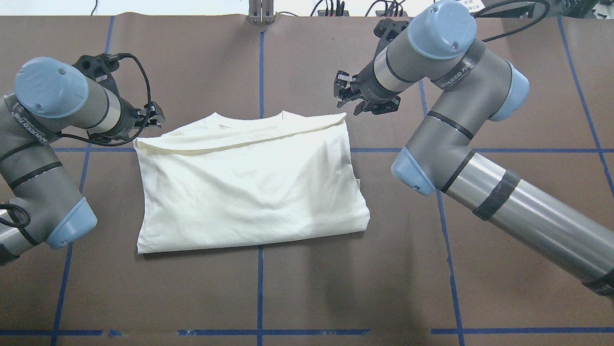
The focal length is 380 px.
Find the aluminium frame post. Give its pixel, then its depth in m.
(261, 10), 0.991 m
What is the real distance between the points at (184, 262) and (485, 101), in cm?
61.6
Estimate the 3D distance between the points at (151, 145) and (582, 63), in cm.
111.0
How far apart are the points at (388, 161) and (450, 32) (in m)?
0.422
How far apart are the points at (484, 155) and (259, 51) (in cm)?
60.6
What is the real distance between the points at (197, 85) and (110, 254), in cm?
45.4
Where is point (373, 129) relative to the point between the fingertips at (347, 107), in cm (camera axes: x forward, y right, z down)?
10.3, 8.2, 2.9
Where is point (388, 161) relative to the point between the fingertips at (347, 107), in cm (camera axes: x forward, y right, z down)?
7.0, 10.7, 11.0
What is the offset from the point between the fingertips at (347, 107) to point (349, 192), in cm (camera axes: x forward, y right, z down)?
2.1, 0.8, 18.1
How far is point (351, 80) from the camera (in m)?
0.713
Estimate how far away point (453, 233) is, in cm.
82.9
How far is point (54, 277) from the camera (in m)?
0.789
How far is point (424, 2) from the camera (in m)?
1.205
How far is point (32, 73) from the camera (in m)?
0.487
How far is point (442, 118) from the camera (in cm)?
55.8
